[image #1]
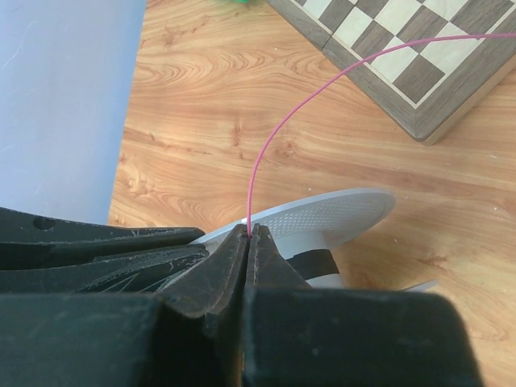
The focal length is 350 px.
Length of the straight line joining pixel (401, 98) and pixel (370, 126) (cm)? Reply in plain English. Going straight from pixel (401, 98) to pixel (370, 126) covers 4.8cm.
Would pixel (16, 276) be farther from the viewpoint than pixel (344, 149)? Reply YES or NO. NO
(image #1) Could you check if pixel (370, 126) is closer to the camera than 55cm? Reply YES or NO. YES
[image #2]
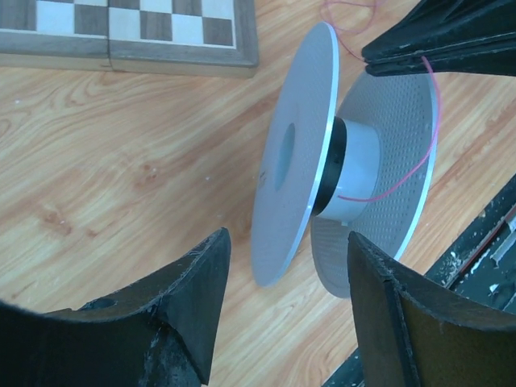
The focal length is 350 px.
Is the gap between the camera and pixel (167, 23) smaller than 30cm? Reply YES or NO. NO
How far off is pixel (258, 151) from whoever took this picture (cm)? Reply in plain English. The scene depth at pixel (258, 151) is 37.6cm.
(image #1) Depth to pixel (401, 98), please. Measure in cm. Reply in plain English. Judging by eye, pixel (401, 98) is 29.4cm from the camera.
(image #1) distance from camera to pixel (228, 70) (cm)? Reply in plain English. The camera is separated from pixel (228, 70) by 48.5cm.
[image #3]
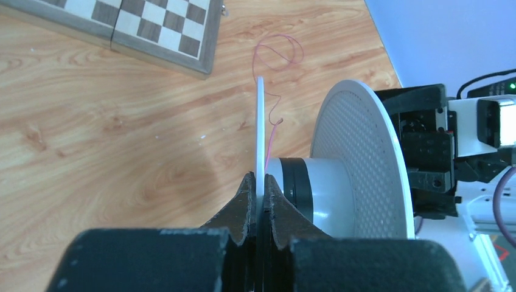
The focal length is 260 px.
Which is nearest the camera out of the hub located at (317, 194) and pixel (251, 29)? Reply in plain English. From the camera's viewpoint, the closer of the hub located at (317, 194) and pixel (251, 29) is the hub located at (317, 194).
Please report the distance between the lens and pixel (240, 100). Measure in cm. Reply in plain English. The depth of pixel (240, 100) is 46.8cm.
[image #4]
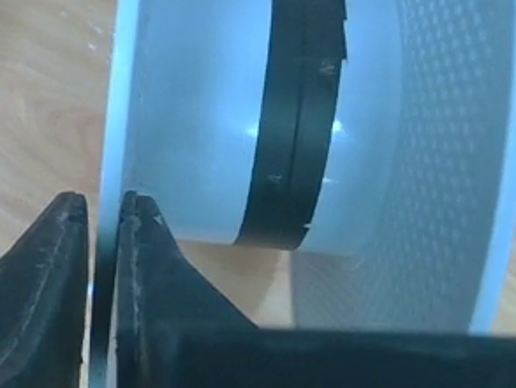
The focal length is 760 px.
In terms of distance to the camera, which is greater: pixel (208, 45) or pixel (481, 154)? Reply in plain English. Of pixel (208, 45) and pixel (481, 154), the more distant from the viewpoint is pixel (208, 45).
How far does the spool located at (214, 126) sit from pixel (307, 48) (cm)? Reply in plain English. The Euclidean distance from pixel (307, 48) to the spool located at (214, 126) measures 2.8cm.
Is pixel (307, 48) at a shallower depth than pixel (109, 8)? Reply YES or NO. YES
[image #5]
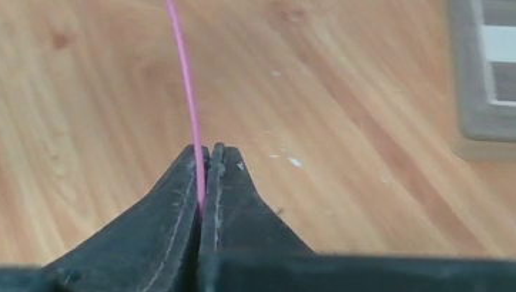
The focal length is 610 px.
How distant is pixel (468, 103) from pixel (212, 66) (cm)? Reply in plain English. The actual distance between pixel (212, 66) and pixel (468, 103) is close to 16.9cm.
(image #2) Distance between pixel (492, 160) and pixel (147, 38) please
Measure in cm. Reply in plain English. Measured point to point, pixel (492, 160) and pixel (147, 38) are 44.1cm apart.
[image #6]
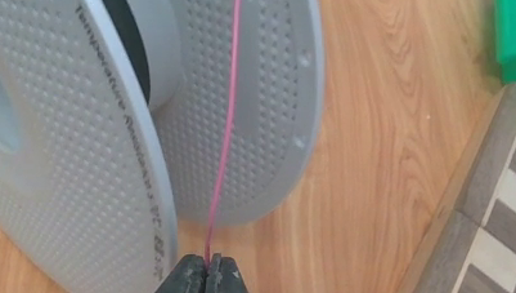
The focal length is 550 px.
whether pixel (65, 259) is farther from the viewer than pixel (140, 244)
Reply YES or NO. YES
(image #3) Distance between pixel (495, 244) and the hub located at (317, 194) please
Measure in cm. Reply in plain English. Pixel (495, 244) and the hub located at (317, 194) sit about 104.5cm from each other.
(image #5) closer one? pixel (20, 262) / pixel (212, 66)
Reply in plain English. Between pixel (20, 262) and pixel (212, 66), the one that comes first in depth is pixel (20, 262).
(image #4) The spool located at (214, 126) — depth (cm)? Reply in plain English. In camera coordinates, the spool located at (214, 126) has a depth of 17.5cm.
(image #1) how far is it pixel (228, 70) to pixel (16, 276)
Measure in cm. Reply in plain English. The actual distance between pixel (228, 70) and pixel (16, 276) is close to 40.2cm.
